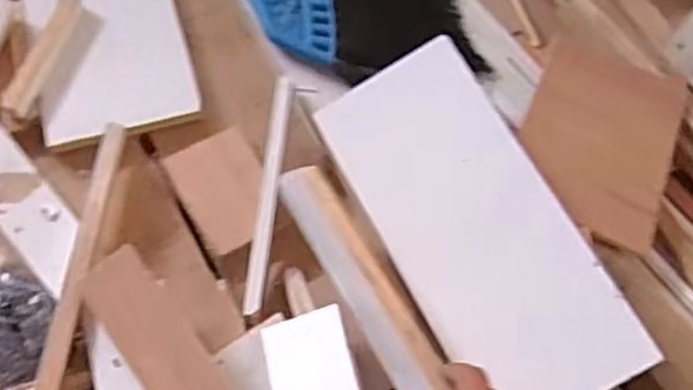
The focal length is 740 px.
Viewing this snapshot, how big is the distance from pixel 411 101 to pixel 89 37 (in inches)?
13.10

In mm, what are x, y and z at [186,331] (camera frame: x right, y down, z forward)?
(-133, 112, 625)

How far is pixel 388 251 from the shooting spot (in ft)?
2.192

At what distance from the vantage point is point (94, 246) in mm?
646

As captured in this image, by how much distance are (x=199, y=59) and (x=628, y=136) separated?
0.436m

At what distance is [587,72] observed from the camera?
0.742m

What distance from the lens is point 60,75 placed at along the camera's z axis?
27.93 inches

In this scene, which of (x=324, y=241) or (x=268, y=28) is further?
(x=268, y=28)

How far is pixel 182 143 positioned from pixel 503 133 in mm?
309

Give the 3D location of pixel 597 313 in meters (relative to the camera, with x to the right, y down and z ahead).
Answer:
(0.200, 0.093, 0.611)

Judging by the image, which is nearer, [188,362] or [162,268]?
[188,362]

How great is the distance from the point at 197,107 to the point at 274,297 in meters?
0.198

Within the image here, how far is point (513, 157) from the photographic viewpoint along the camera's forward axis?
64.8 centimetres

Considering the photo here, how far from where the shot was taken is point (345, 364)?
614 millimetres

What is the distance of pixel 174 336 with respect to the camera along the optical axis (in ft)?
2.036

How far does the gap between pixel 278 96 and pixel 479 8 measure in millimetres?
254

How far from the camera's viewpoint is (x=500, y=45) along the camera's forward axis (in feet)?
2.546

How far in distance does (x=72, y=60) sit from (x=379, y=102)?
30.9cm

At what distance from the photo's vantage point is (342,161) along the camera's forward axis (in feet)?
2.237

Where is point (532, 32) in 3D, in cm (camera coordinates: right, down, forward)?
(20.1, -17.6, 79.3)
